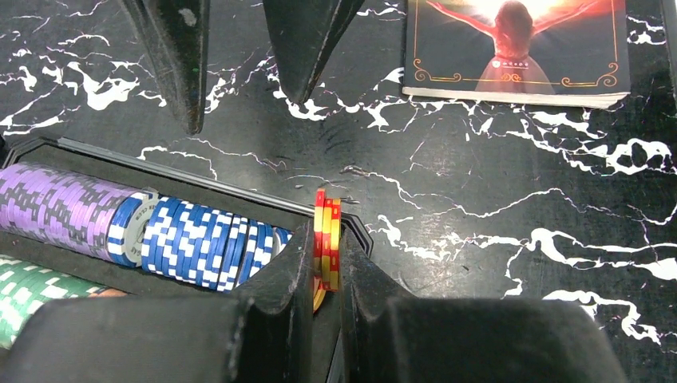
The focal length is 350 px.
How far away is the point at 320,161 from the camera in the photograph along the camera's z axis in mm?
239

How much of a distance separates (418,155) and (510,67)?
8.9 cm

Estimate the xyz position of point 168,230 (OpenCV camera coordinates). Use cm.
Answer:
(-7.8, 1.7, 16.2)

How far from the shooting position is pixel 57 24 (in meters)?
0.267

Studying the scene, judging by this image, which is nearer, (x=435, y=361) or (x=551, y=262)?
(x=435, y=361)

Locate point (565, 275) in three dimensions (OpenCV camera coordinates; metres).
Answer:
(0.150, 0.052, 0.220)

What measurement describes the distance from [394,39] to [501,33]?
0.076m

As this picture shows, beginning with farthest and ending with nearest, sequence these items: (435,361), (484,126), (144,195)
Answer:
(484,126) → (144,195) → (435,361)

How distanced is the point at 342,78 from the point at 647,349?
0.861 feet

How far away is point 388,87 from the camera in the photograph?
25.0cm

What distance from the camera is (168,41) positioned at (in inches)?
3.62

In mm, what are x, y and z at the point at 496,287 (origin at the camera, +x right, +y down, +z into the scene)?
(105, 59, 219)

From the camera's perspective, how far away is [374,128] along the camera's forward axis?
9.57 inches

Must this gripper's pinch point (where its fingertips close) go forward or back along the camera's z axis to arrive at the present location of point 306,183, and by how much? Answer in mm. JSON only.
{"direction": "forward", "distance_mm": 87}

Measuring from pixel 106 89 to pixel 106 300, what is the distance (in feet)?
0.915

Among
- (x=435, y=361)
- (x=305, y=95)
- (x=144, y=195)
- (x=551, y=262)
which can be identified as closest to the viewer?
(x=435, y=361)

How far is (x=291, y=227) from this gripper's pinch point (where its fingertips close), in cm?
3.5

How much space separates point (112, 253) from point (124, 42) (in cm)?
18.3

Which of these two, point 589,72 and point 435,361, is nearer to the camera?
point 435,361

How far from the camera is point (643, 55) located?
9.88 inches

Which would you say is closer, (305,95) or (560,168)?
(305,95)

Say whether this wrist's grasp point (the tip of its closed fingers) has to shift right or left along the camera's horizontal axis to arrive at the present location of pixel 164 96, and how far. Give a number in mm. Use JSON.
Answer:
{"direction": "left", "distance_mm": 55}

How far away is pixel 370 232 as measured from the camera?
228 mm

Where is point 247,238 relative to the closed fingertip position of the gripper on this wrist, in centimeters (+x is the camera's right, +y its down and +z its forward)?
(-3.8, 0.3, 1.7)

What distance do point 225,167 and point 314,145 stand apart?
0.063 meters

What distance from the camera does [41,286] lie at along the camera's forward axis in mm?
163

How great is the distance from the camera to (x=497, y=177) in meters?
0.234
